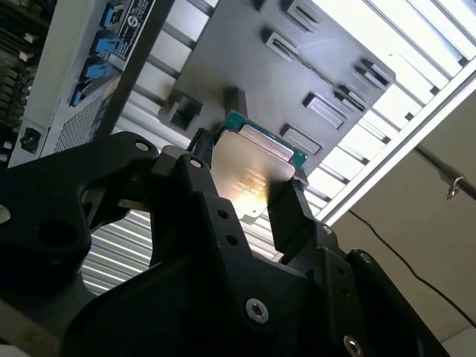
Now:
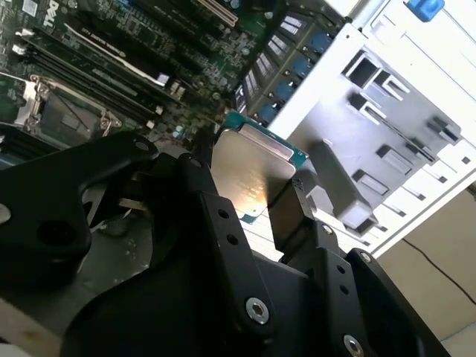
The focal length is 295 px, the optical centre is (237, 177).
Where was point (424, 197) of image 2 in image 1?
[368, 161]
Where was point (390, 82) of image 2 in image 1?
[297, 8]
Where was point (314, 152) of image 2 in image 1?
[227, 100]
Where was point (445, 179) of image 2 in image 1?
[389, 139]
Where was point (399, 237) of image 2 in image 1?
[344, 209]
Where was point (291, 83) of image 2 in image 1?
out of view
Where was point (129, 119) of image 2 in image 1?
[6, 55]
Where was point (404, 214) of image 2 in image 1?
[348, 181]
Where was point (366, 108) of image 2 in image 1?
[274, 41]
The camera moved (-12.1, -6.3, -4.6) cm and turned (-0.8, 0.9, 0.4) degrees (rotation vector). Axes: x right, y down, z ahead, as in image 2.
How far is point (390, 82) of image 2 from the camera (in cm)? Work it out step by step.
Same point in image 1: (297, 8)
Lens distortion: small
Corrected for the turn = (297, 8) rotated by (0.8, -0.9, -0.4) degrees = (291, 3)
Shift in x = 291 - 390 = -99 px
Pixels from centre = 291 - 237 = 54 px
Depth = (focal length × move right - pixels from centre × move ahead) / shift = (295 × (-12.1) - 54 × (-4.6)) / (-99) = (-3569.5 - (-248.4)) / (-99) = -3321.1 / (-99) = 33.5 cm
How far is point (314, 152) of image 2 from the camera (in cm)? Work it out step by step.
Same point in image 1: (227, 100)
Lens distortion: small
Corrected for the turn = (227, 100) rotated by (0.8, -0.9, -0.4) degrees = (222, 96)
Shift in x = 222 - 314 = -92 px
Pixels from centre = 222 - 237 = -15 px
Depth = (focal length × move right - pixels from centre × move ahead) / shift = (295 × (-12.1) - (-15) × (-4.6)) / (-92) = (-3569.5 - 69) / (-92) = -3638.5 / (-92) = 39.5 cm
